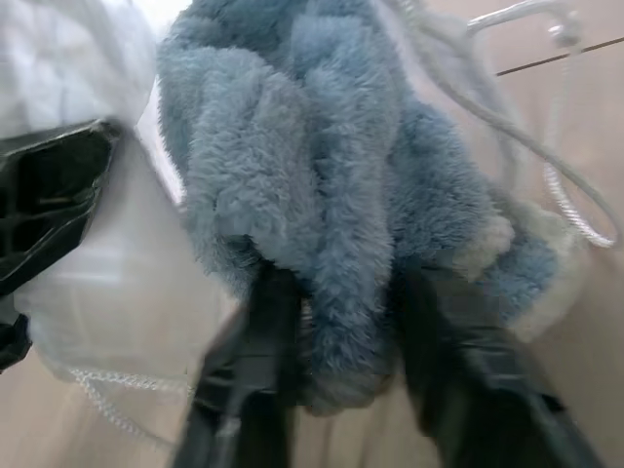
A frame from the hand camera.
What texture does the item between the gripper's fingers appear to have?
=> A soft, fluffy texture.
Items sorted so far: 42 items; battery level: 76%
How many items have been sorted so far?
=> 42 items.
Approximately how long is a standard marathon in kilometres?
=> About 42.2 kilometres.
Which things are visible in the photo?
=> A fluffy blue cloth-like item, white translucent plastic material, pale cords, a black plastic object and dark gripper fingers are visible on a light wood-like surface.
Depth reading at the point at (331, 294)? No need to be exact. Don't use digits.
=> seven centimetres
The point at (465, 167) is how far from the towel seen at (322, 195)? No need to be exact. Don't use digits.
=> four centimetres
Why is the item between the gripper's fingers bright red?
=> It is mostly blue, not red.
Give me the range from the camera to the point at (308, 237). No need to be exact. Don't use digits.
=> seven centimetres
